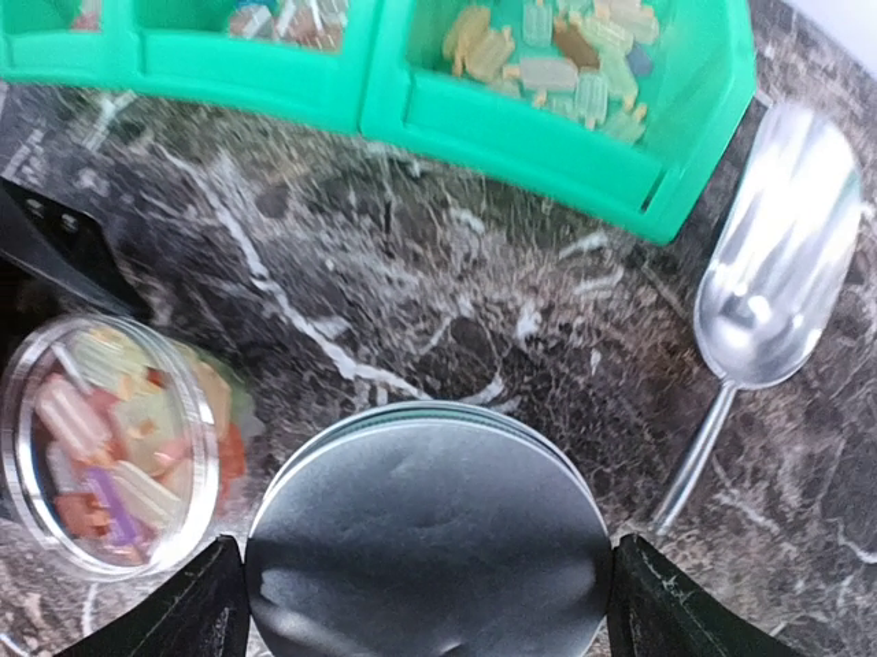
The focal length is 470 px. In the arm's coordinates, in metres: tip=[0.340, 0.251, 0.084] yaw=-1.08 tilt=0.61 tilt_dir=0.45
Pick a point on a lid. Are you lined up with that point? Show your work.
Lid: pixel (393, 526)
Going straight down, the gripper lands at: (427, 568)
Error right in the picture ≈ -0.006 m
Error up in the picture ≈ 0.011 m
Picture right, in the arm's axes = (cos(yaw), sin(yaw)) = (cos(-1.08), sin(-1.08)) = (0.471, -0.882)
Picture up, in the arm's axes = (-sin(yaw), cos(yaw)) = (0.882, 0.471)
Move = error right × picture right + error up × picture up = -0.006 × (0.471, -0.882) + 0.011 × (0.882, 0.471) = (0.007, 0.010) m
Target = tip + move = (0.340, 0.251) + (0.007, 0.010) = (0.347, 0.261) m
Length of the move = √(0.007² + 0.010²) = 0.012 m
Lined up (within 0.02 m)? 0.012 < 0.02, so yes
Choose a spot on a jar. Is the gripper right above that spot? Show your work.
Jar: pixel (124, 418)
Going straight down, the gripper lands at: (427, 568)
Error right in the picture ≈ -0.092 m
Error up in the picture ≈ 0.030 m
Picture right, in the arm's axes = (cos(yaw), sin(yaw)) = (cos(-1.08), sin(-1.08)) = (0.471, -0.882)
Picture up, in the arm's axes = (-sin(yaw), cos(yaw)) = (0.882, 0.471)
Move = error right × picture right + error up × picture up = -0.092 × (0.471, -0.882) + 0.030 × (0.882, 0.471) = (-0.017, 0.095) m
Target = tip + move = (0.340, 0.251) + (-0.017, 0.095) = (0.323, 0.346) m
Length of the move = √((-0.017)² + 0.095²) = 0.097 m
Lined up (within 0.02 m)? 0.097 ≥ 0.02, so no
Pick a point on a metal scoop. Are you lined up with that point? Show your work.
Metal scoop: pixel (777, 267)
Going straight down, the gripper lands at: (427, 568)
Error right in the picture ≈ 0.130 m
Error up in the picture ≈ 0.079 m
Picture right, in the arm's axes = (cos(yaw), sin(yaw)) = (cos(-1.08), sin(-1.08)) = (0.471, -0.882)
Picture up, in the arm's axes = (-sin(yaw), cos(yaw)) = (0.882, 0.471)
Move = error right × picture right + error up × picture up = 0.130 × (0.471, -0.882) + 0.079 × (0.882, 0.471) = (0.131, -0.077) m
Target = tip + move = (0.340, 0.251) + (0.131, -0.077) = (0.471, 0.174) m
Length of the move = √(0.131² + (-0.077)²) = 0.152 m
Lined up (within 0.02 m)? 0.152 ≥ 0.02, so no
